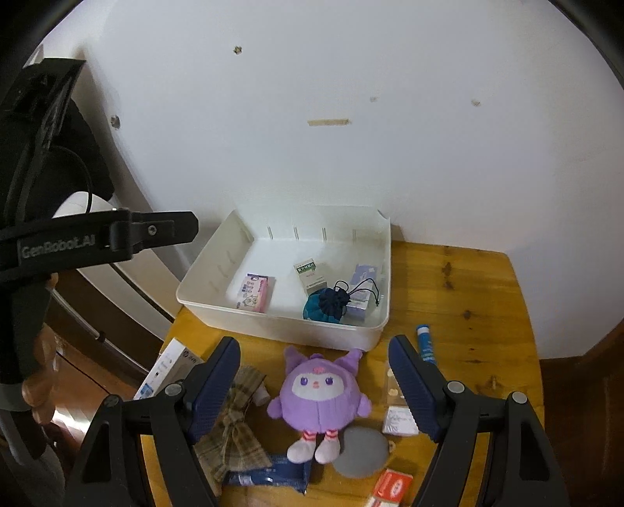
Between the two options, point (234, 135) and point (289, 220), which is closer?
point (234, 135)

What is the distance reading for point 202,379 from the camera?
80mm

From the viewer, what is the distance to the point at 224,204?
49.7 centimetres

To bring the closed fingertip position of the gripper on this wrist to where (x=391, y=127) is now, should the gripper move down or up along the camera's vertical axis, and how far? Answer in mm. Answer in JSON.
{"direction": "up", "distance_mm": 258}

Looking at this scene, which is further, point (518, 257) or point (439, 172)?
point (518, 257)

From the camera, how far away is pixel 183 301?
31.8cm

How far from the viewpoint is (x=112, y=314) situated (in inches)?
20.49

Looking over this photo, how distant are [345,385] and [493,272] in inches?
14.33

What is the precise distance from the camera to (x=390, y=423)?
0.218 m

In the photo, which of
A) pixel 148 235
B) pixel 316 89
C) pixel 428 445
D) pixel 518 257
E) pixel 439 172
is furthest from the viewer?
pixel 518 257

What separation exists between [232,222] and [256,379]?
1.067 ft

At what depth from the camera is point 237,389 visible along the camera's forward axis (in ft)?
0.838

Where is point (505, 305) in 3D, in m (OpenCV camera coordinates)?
(0.336, 0.058, 0.322)

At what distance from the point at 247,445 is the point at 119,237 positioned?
24.8 centimetres

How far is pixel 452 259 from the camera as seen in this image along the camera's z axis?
411 mm

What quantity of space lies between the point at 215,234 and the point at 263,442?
0.358 meters

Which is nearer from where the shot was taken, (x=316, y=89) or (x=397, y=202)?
(x=316, y=89)

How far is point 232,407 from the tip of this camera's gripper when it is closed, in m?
0.190

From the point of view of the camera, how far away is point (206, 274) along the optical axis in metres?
0.397

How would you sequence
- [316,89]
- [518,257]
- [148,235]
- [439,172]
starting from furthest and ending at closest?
[518,257]
[439,172]
[316,89]
[148,235]

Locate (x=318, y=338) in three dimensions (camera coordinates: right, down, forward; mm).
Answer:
(5, 87, 309)

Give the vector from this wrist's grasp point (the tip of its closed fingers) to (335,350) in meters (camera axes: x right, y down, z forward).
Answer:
(0.029, 0.075, 0.204)

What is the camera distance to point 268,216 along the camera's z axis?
0.476 meters

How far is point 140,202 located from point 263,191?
1.366 ft

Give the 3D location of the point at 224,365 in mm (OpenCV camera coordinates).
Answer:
(-39, 40, 94)

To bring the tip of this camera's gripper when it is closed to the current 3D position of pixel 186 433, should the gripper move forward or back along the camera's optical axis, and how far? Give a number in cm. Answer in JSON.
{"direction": "back", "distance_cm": 7.0}

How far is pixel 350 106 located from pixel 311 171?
0.139 meters
